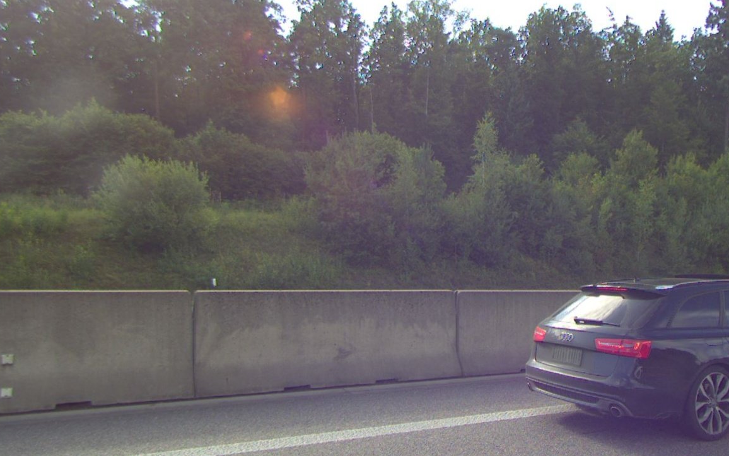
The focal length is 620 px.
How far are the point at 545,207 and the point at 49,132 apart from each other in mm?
27968

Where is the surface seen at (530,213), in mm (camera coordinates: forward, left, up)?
(36812, -10087, 896)

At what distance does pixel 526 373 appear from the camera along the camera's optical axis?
5.67 m

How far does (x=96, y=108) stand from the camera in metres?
36.8

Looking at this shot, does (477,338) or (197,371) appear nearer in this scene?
(197,371)

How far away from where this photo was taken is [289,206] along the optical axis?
1376 inches

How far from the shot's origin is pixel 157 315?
7232mm

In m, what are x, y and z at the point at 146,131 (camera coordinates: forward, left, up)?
(38.69, 12.45, 5.31)

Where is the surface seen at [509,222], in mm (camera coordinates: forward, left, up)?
(37204, -8908, 351)

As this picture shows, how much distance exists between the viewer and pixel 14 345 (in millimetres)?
6732

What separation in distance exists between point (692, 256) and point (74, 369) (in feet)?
148

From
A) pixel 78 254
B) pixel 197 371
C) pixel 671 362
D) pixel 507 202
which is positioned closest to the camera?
pixel 671 362

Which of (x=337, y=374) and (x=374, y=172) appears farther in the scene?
(x=374, y=172)

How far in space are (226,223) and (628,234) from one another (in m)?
26.1

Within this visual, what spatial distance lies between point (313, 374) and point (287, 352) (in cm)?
40

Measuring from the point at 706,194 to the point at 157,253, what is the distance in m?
41.7

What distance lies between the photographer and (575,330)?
543 cm

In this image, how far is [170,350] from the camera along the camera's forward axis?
731 cm

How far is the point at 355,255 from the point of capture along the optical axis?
31845 millimetres

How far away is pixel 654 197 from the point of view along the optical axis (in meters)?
44.7

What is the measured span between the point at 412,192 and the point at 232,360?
26.8 m

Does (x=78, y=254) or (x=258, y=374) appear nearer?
(x=258, y=374)

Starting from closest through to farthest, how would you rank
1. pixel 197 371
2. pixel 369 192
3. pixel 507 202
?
pixel 197 371 < pixel 369 192 < pixel 507 202
